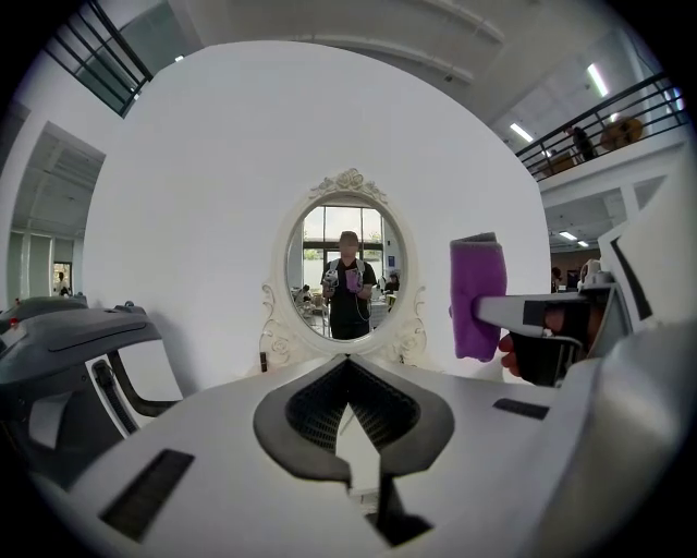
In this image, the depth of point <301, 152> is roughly 21.3in.
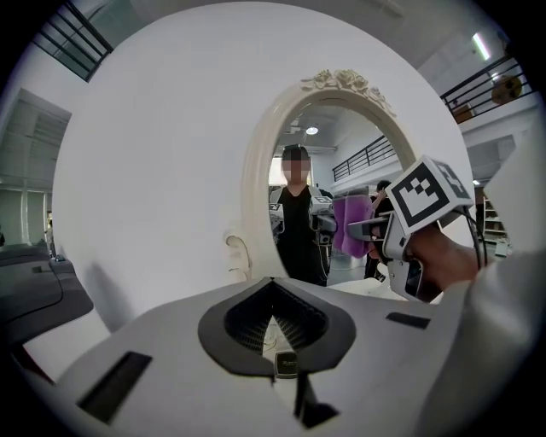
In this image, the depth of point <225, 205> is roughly 8.7in.
